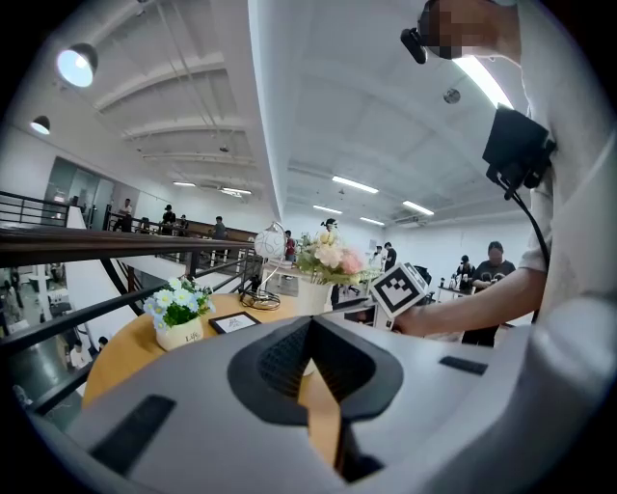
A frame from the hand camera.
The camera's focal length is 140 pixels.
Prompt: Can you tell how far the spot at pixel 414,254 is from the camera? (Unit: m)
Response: The depth is 4.555 metres.

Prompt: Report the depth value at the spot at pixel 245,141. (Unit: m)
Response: Estimated at 2.836 metres.

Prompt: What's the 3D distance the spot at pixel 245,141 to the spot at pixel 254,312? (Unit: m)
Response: 3.802 metres

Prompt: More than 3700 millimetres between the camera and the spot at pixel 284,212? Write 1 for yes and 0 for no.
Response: 1

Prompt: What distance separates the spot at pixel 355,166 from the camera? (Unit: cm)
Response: 347.2 centimetres, roughly.

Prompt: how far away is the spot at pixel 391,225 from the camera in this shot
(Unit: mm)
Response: Roughly 5495 millimetres.

